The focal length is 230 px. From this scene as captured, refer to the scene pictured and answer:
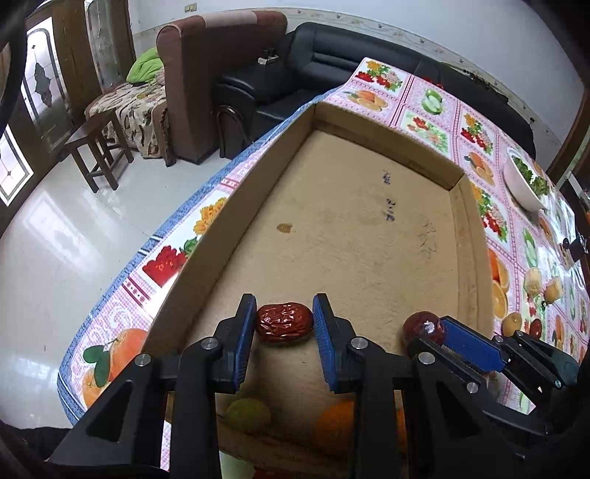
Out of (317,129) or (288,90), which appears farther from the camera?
(288,90)

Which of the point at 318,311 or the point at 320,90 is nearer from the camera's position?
the point at 318,311

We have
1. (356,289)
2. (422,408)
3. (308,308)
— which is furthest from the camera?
(356,289)

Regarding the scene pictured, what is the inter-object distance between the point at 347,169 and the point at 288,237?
0.345 feet

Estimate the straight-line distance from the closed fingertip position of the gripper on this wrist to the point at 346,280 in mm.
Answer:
51

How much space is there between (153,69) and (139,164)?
992mm

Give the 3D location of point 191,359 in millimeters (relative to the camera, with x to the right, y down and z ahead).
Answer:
(-33, 41, 68)

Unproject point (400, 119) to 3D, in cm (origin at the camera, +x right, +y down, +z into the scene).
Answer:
(19.8, -20.9, 31.0)

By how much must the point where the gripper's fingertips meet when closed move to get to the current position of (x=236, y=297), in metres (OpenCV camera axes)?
(-0.030, 0.001, 0.012)

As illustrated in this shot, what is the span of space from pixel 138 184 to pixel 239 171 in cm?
141.9

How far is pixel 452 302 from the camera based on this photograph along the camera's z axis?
5.90 inches

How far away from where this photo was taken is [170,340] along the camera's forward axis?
0.108 m

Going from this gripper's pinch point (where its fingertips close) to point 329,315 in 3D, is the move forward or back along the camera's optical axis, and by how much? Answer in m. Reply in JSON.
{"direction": "back", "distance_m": 0.031}

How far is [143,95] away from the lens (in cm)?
120.5

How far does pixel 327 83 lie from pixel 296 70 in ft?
0.731

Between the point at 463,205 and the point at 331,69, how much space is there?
133.3 centimetres

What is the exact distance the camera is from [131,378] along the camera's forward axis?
53 millimetres

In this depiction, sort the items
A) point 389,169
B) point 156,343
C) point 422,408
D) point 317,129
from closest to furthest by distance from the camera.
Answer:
point 422,408 < point 156,343 < point 389,169 < point 317,129

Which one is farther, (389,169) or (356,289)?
(389,169)

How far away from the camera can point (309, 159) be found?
21.9cm

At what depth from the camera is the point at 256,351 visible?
125mm

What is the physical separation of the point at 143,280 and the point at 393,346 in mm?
182

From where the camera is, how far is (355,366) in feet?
0.228

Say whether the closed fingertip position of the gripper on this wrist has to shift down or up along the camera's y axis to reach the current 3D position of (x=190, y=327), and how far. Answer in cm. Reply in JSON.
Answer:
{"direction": "down", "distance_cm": 1.8}

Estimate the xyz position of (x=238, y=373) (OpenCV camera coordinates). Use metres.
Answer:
(-0.016, 0.046, 0.070)

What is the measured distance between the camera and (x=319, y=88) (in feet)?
3.790

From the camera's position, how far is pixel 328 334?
0.085 m
